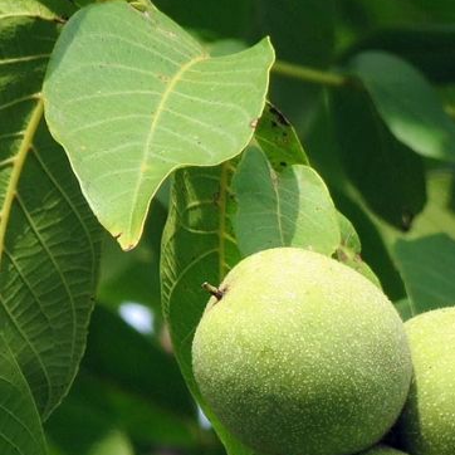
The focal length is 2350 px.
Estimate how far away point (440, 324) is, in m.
0.481
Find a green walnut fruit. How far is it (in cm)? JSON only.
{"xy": [302, 356], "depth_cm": 45.0}
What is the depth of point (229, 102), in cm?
46.4
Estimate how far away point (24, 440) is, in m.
0.480
